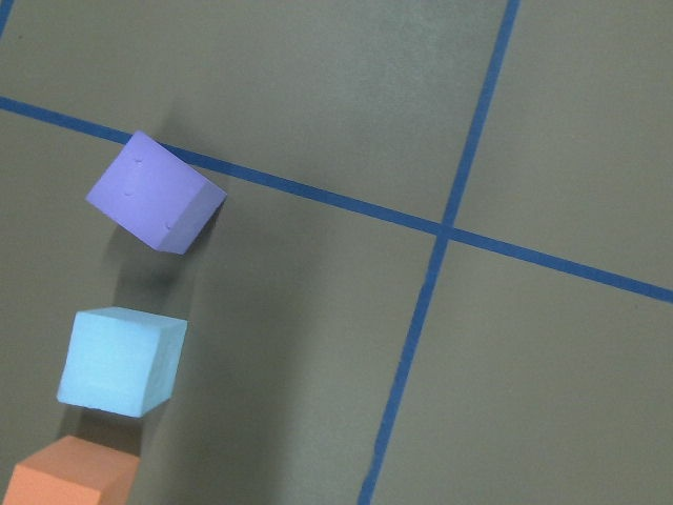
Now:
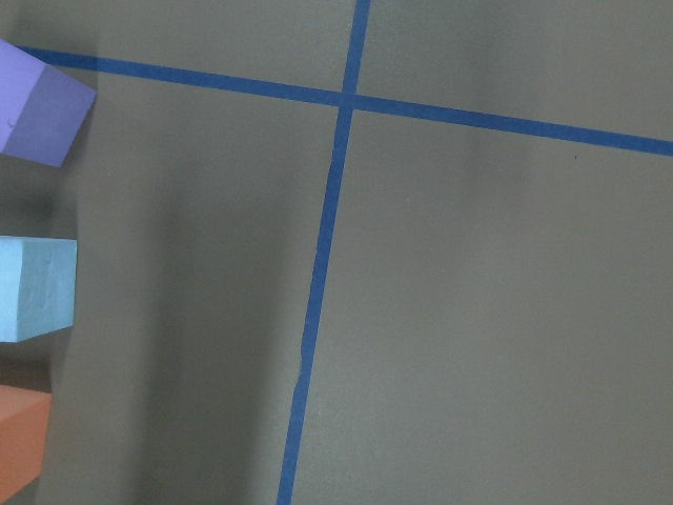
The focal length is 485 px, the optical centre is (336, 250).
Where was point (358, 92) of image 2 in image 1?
[455, 225]
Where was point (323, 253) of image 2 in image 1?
[406, 362]
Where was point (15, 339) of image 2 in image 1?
[139, 414]
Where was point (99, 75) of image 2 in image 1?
[230, 179]
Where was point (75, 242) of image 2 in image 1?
[186, 323]
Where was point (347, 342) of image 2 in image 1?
[417, 445]
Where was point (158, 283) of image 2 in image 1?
[254, 369]
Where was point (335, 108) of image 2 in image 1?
[434, 237]
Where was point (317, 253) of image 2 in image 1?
[400, 361]
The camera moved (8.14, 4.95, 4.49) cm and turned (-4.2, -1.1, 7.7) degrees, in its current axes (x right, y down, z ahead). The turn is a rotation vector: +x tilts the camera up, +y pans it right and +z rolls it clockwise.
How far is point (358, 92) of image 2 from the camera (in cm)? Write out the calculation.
Match in image 1: (455, 225)
Lens distortion: small
Corrected for the turn = (455, 225) rotated by (4.2, 1.1, -7.7) degrees = (459, 172)
Disparity in x = 459 - 358 = 101 px
Pixels from centre = 459 - 336 = 123 px
Depth = (focal length * move right - pixels from centre * move ahead) / disparity = (485 * 8.14 - 123 * 4.49) / 101 = (3947.9 - 552.27) / 101 = 3395.63 / 101 = 33.6 cm
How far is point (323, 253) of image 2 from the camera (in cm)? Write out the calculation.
Match in image 1: (406, 362)
Lens distortion: small
Corrected for the turn = (406, 362) rotated by (4.2, 1.1, -7.7) degrees = (426, 315)
Disparity in x = 426 - 323 = 103 px
Pixels from centre = 426 - 336 = 90 px
Depth = (focal length * move right - pixels from centre * move ahead) / disparity = (485 * 8.14 - 90 * 4.49) / 103 = (3947.9 - 404.1) / 103 = 3543.8 / 103 = 34.4 cm
